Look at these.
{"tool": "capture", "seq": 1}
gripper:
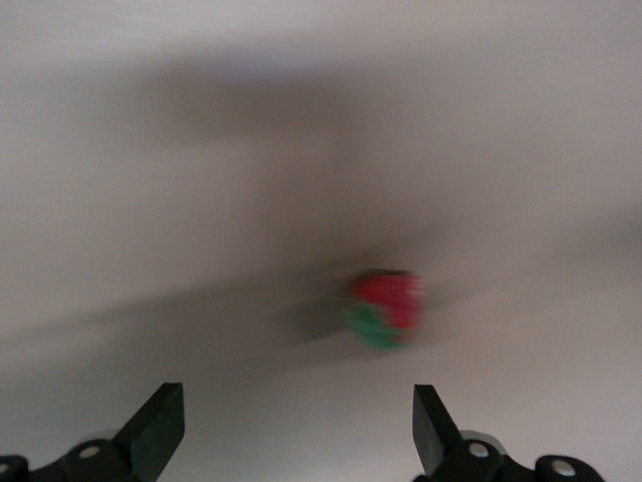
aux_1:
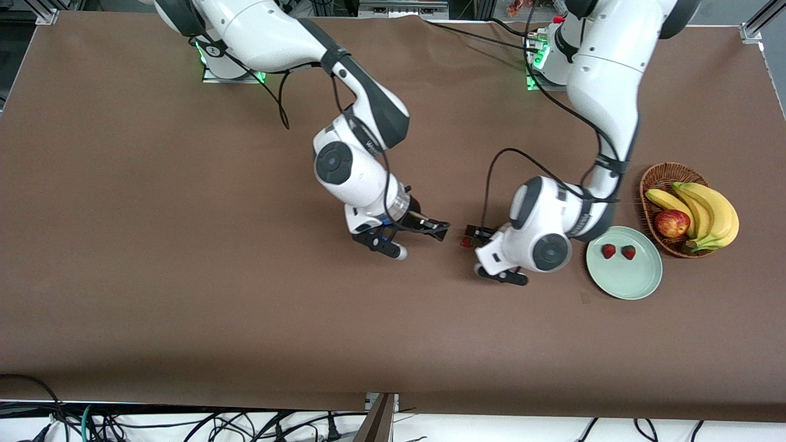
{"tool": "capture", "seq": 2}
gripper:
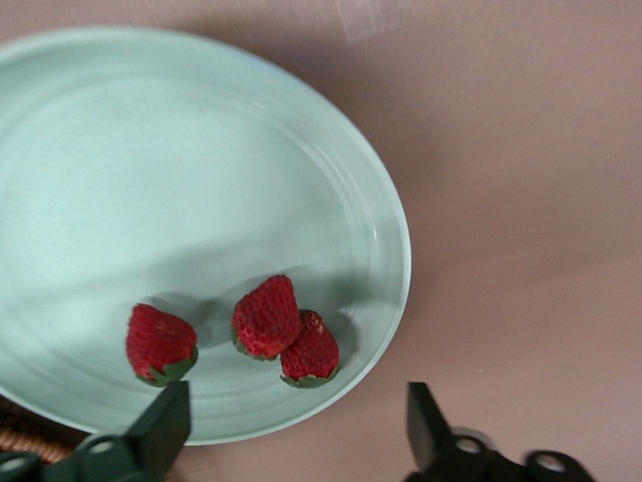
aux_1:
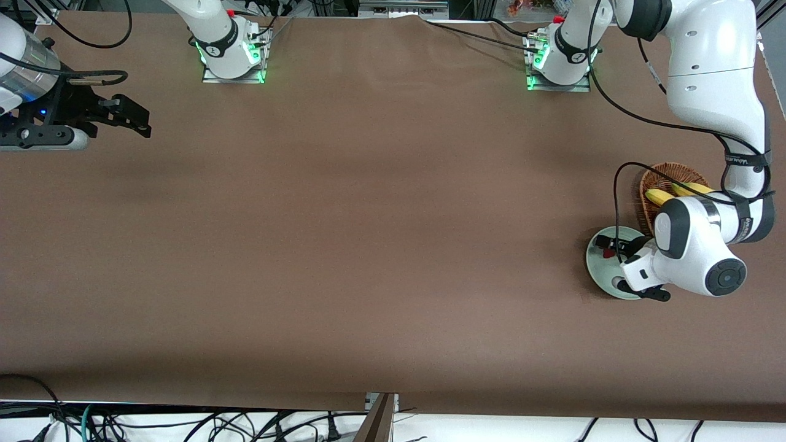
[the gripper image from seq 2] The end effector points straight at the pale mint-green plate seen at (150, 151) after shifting 6 cm left and 10 cm up.
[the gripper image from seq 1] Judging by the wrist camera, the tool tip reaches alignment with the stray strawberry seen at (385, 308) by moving up.
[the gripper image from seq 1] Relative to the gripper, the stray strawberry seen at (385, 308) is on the right.
